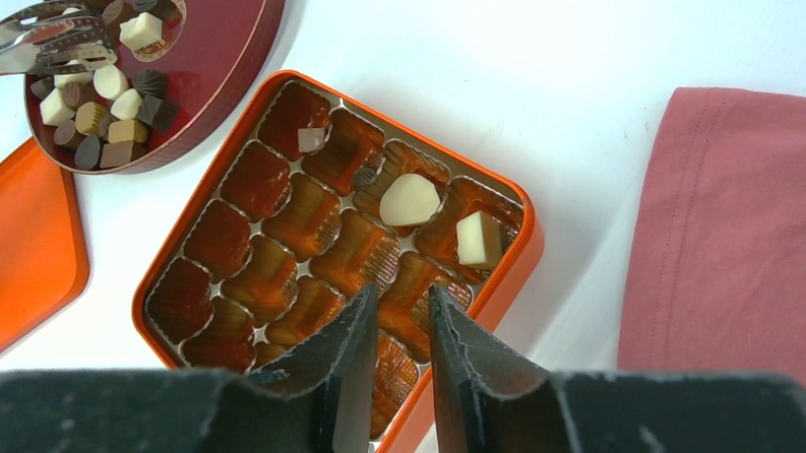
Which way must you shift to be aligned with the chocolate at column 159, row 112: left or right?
Left.

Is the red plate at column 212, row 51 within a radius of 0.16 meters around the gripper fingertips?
No.

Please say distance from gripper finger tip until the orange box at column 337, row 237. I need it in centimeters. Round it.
10 centimeters.

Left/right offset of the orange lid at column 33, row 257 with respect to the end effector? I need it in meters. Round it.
Left 0.34 meters.

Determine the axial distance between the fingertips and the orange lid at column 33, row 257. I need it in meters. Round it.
0.16 meters.

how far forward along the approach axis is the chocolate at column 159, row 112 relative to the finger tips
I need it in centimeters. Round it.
23 centimeters.

